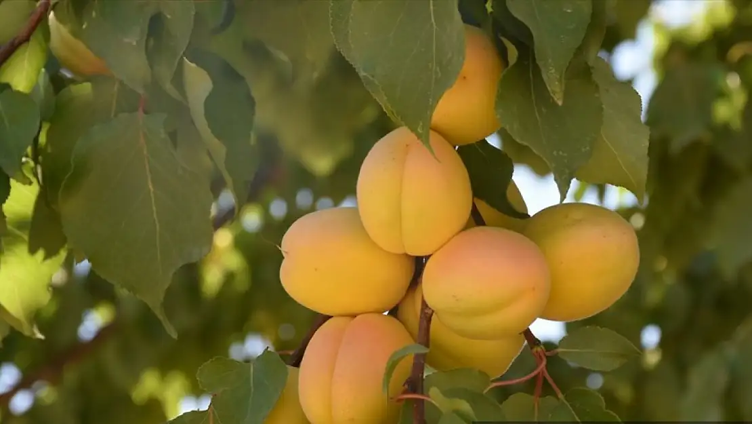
From where the camera sits, does the apricot at (340, 266) lie nearer than point (52, 111)? (yes/no)
yes

For the log: distance between the apricot at (340, 266) and the green leaf at (135, 206)? No need to be exact.
9 centimeters

What's the distance to the green leaf at (135, 206) from the camera position? No need to be exact.
49 centimeters

How far from the camera would you say point (131, 242) is? No need to be exact.
49 centimeters

Q: distance between point (478, 53) and point (131, 242)? No need to be exact.
15 centimeters

